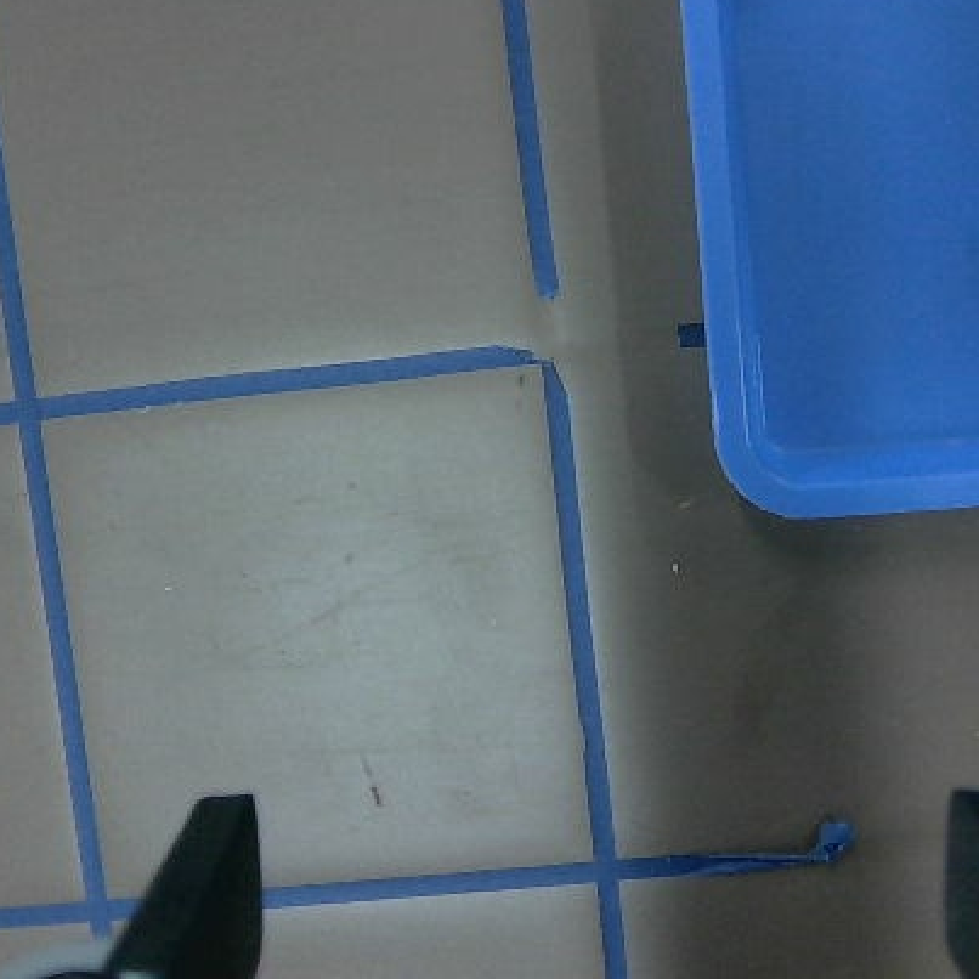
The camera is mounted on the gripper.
Q1. please estimate depth for the tray near (921,25)
Answer in cm.
A1. 47.6 centimetres

Q2. Which way must you shift to be aligned with the tray near (921,25): left or right?
A2. right

Q3. In the wrist image, what vertical offset does the tray near (921,25) have from the end effector's pointing axis? Answer in cm.
A3. up by 17.9 centimetres

